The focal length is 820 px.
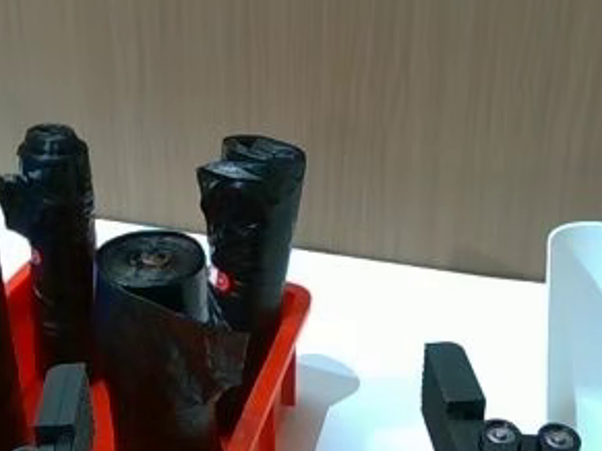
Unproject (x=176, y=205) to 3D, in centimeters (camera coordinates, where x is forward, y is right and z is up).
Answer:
(68.1, -10.4, 1.7)

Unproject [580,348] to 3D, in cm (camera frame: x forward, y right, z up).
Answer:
(49.7, 16.1, -7.0)

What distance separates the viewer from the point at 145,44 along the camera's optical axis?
61.8 centimetres

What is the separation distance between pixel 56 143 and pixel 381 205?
0.278 meters

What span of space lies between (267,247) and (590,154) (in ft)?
0.881

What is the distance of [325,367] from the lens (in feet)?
1.770

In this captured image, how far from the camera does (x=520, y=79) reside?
565 mm

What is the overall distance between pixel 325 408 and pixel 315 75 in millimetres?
238

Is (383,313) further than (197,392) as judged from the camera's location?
Yes

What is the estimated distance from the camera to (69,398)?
0.514ft

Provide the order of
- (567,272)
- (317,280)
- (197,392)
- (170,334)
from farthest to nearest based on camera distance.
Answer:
(317,280) > (567,272) > (197,392) > (170,334)

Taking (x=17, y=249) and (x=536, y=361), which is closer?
(x=536, y=361)

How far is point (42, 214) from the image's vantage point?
1.461 ft

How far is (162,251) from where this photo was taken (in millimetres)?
337

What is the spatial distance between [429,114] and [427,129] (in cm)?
1.1

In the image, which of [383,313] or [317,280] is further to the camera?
[317,280]

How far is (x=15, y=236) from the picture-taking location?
681 mm

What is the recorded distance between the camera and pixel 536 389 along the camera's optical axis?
0.532 metres

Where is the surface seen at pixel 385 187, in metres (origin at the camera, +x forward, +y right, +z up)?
(0.628, 0.064, 0.030)

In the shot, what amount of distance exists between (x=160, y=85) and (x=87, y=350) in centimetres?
23.2

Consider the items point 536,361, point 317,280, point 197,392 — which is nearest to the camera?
point 197,392

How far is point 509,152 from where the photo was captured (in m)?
0.592

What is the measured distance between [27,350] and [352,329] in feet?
0.710
